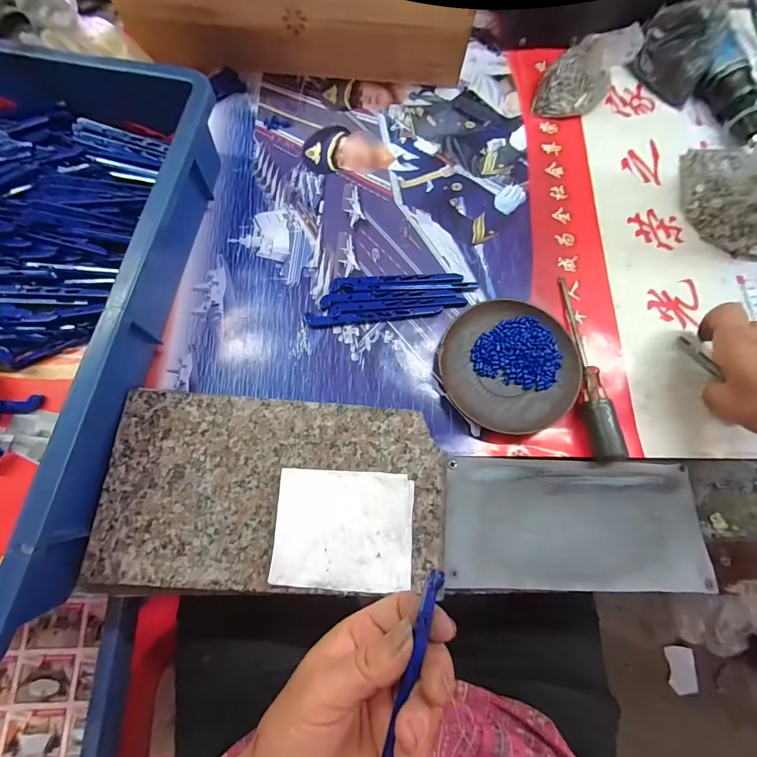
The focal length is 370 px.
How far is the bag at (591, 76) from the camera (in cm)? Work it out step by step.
Edge pixels: (633, 24), (563, 118)
Actual span across the view ≈ 12.1 cm
Apparent span = √((633 - 563)² + (118 - 24)²) = 117 px
Depth = focal length · actual span / apparent span = 370 · 12.1 / 117 = 38.3 cm
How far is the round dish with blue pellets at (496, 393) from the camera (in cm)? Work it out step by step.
Edge pixels: (435, 368), (581, 368)
Actual span across the view ≈ 12.4 cm
Apparent span = 581 - 435 = 146 px
Depth = focal length · actual span / apparent span = 370 · 12.4 / 146 = 31.4 cm
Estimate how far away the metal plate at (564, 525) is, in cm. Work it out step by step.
Edge pixels: (445, 523), (701, 526)
Actual span across the view ≈ 19.4 cm
Apparent span = √((701 - 445)² + (526 - 523)²) = 256 px
Depth = focal length · actual span / apparent span = 370 · 19.4 / 256 = 28.0 cm
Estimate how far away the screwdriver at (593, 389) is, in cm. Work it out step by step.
Edge pixels: (558, 278), (615, 461)
Actual span across the view ≈ 16.3 cm
Apparent span = √((615 - 558)² + (461 - 278)²) = 192 px
Depth = focal length · actual span / apparent span = 370 · 16.3 / 192 = 31.4 cm
